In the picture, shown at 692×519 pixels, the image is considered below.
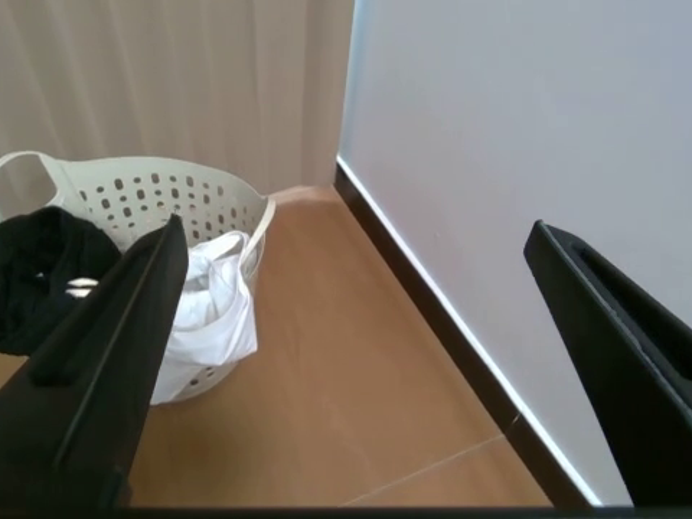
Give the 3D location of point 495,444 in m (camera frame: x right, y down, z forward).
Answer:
(0.278, 0.347, 0.891)

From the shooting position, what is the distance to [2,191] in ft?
3.194

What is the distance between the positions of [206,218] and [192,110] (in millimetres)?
277

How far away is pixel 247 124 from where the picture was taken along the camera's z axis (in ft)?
3.690

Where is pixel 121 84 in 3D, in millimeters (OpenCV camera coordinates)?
(-459, -359, 932)

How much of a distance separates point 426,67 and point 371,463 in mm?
728

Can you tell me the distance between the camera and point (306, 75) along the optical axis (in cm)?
110.2

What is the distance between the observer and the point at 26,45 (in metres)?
0.825

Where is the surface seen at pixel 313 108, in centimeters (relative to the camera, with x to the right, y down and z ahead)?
(-8.3, -37.6, 116.6)

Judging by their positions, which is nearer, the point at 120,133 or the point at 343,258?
the point at 120,133

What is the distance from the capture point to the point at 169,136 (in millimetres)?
1061

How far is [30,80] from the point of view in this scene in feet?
2.854

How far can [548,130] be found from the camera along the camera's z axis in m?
0.661

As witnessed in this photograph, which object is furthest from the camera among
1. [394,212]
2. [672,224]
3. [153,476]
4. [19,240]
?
[394,212]

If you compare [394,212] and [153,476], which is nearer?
[153,476]

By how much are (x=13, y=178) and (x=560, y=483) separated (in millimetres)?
1211

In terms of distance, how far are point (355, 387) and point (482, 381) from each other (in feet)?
0.812

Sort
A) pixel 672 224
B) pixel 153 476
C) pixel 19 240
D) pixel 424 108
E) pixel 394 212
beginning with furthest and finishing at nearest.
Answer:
pixel 394 212
pixel 424 108
pixel 153 476
pixel 19 240
pixel 672 224

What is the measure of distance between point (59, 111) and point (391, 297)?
818 mm

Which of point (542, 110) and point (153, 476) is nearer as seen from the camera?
point (542, 110)

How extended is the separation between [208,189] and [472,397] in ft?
2.183

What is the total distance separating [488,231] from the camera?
824 millimetres

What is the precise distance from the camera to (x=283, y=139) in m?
1.199
